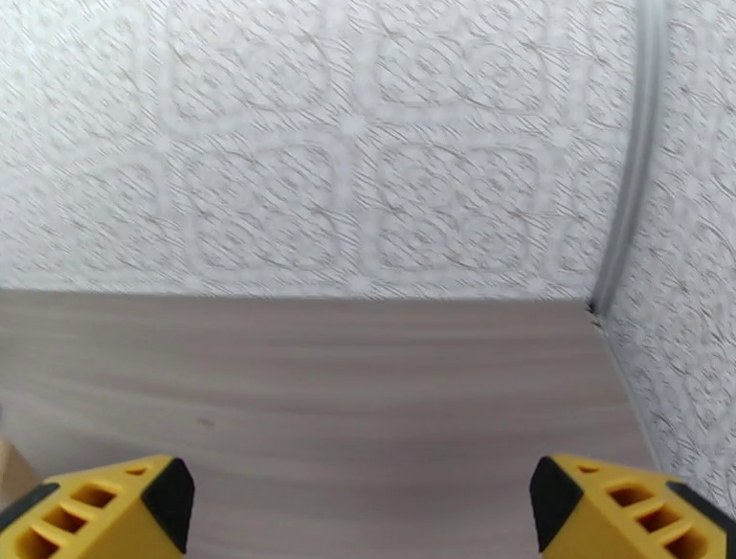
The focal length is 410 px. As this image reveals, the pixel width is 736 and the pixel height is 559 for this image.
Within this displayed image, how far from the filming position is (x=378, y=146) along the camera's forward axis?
43.9cm

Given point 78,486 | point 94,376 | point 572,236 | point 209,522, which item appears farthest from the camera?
point 572,236

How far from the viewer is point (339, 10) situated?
35.6cm

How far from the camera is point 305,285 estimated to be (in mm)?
539

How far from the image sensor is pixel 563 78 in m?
0.37

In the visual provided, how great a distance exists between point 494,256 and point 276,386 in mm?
311

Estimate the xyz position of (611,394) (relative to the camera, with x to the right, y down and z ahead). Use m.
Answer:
(0.259, 0.122, 0.354)

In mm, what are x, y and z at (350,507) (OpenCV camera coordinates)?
(-13, 179, 278)

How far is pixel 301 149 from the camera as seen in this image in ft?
1.46

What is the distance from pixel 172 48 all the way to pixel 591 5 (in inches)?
19.66

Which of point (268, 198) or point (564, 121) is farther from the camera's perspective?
point (268, 198)

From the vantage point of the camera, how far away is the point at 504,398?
366mm

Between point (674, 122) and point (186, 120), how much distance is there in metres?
0.59

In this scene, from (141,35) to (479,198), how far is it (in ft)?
1.56

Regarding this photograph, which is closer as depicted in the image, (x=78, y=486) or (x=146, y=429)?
(x=78, y=486)

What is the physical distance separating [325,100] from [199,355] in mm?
320

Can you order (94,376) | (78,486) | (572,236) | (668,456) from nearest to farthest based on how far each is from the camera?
(78,486) → (668,456) → (94,376) → (572,236)

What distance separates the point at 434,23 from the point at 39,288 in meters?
0.80

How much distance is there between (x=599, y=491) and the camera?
65 mm

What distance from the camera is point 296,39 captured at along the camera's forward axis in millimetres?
376

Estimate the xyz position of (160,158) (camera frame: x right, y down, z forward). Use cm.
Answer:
(-26.8, -15.7, 45.0)

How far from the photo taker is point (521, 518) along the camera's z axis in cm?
25.8

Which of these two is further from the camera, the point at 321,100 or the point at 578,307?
the point at 578,307
